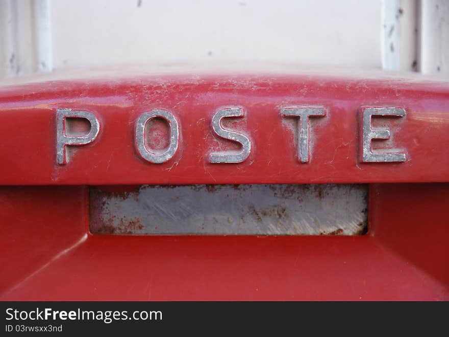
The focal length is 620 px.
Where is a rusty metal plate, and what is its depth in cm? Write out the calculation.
Pixel: (230, 210)
Edges: (90, 210), (365, 208)
Apparent span = sqrt((365 - 90)^2 + (210 - 208)^2) = 275 px
Actual span ≈ 25.8 cm
Depth = focal length * actual span / apparent span = 620 * 25.8 / 275 = 58.2 cm
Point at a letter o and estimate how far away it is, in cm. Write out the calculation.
Pixel: (172, 136)
Edges: (156, 163), (158, 109)
Apparent span = sqrt((158 - 156)^2 + (163 - 109)^2) = 54 px
Actual span ≈ 4.5 cm
Depth = focal length * actual span / apparent span = 620 * 4.5 / 54 = 51.7 cm
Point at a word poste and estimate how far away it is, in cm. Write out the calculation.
Pixel: (227, 134)
Edges: (58, 134), (403, 116)
Apparent span = sqrt((403 - 58)^2 + (134 - 116)^2) = 345 px
Actual span ≈ 28.3 cm
Depth = focal length * actual span / apparent span = 620 * 28.3 / 345 = 50.9 cm
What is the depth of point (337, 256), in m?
0.565
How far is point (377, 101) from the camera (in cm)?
51.5
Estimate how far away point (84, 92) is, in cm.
52.8
